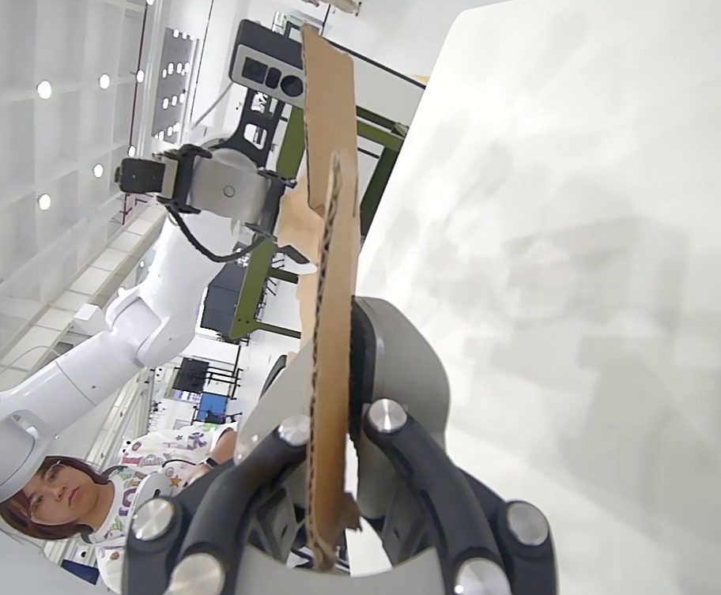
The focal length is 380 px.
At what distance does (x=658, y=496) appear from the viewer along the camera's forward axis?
0.508 ft

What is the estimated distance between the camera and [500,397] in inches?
10.56

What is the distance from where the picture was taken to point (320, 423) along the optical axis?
3.12 inches

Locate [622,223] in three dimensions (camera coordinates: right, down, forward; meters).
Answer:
(0.148, -0.043, 0.210)

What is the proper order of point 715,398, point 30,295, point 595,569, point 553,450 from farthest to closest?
point 30,295 > point 553,450 > point 595,569 > point 715,398

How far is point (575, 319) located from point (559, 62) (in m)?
0.214

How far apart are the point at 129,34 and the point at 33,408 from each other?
7360 millimetres

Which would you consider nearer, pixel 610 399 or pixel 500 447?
pixel 610 399

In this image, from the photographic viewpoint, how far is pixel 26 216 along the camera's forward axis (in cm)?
480.4

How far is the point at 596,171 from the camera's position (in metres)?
0.236

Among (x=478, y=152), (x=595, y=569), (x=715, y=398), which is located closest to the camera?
(x=715, y=398)

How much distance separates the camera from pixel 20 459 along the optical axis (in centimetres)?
47.2

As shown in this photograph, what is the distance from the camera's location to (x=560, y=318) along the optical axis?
0.772 ft

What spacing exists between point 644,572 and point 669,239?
0.518ft

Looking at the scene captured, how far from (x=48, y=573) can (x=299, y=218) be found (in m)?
0.493

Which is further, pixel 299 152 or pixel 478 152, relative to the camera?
pixel 299 152

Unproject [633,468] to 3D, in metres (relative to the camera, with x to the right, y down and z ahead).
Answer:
(0.131, 0.081, 0.169)

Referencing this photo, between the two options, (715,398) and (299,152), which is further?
(299,152)

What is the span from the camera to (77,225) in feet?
18.871

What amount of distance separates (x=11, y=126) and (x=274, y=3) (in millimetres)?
4028

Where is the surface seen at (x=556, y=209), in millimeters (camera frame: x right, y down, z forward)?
(135, -62, 261)

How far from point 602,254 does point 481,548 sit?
21.1 centimetres

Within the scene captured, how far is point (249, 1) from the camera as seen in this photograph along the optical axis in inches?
227.58
